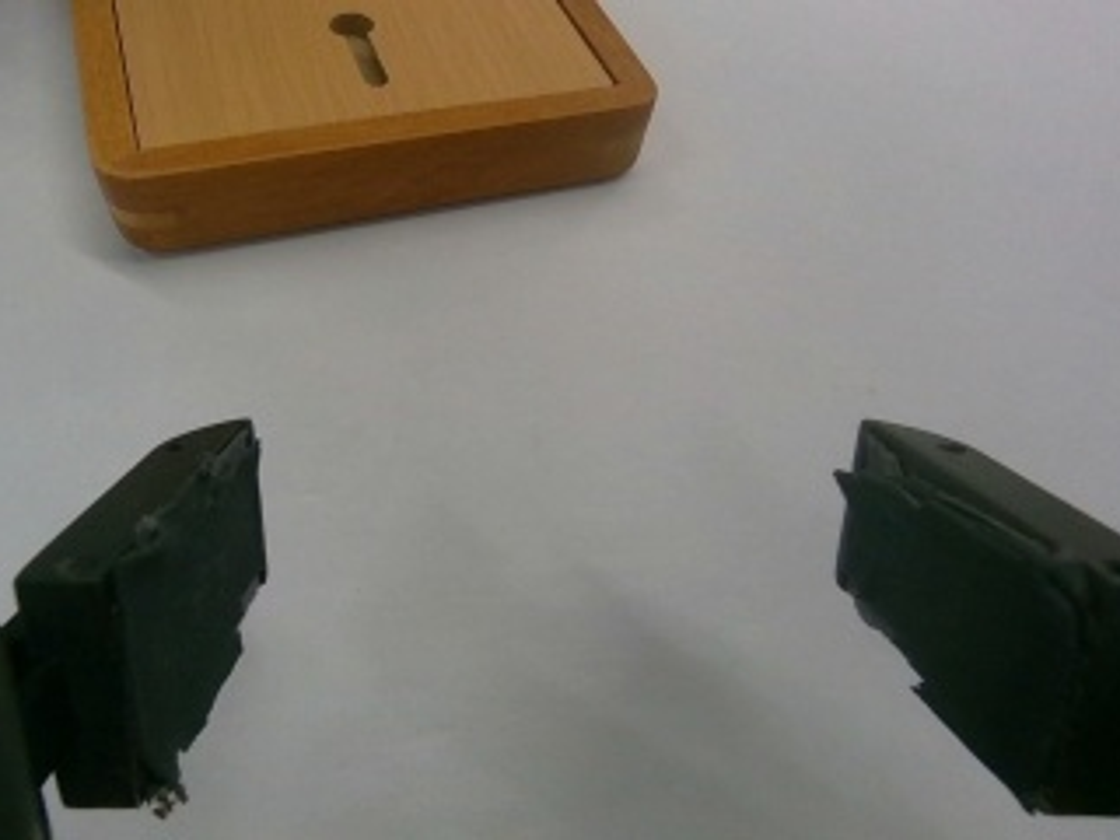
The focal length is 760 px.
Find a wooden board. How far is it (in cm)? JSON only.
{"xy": [288, 113], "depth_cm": 15.6}
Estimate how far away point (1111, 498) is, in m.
0.153
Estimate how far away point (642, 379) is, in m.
0.155
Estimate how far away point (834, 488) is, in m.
0.147
